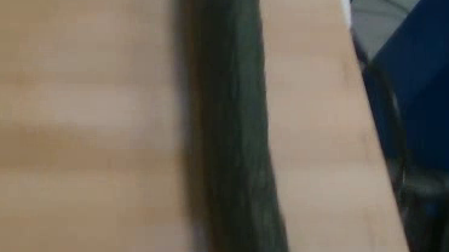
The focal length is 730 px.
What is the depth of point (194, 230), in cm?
36.3
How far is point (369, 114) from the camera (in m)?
0.423
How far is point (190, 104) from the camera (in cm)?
39.3
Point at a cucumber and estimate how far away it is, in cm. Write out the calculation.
Pixel: (242, 204)
Opposite edges: (202, 151), (268, 144)
Size in pixels = sqrt((268 - 202)^2 + (151 - 144)^2) = 66 px
Real size ≈ 3.4 cm
Distance = focal length * real size / size in pixels = 730 * 3.4 / 66 = 37.6 cm
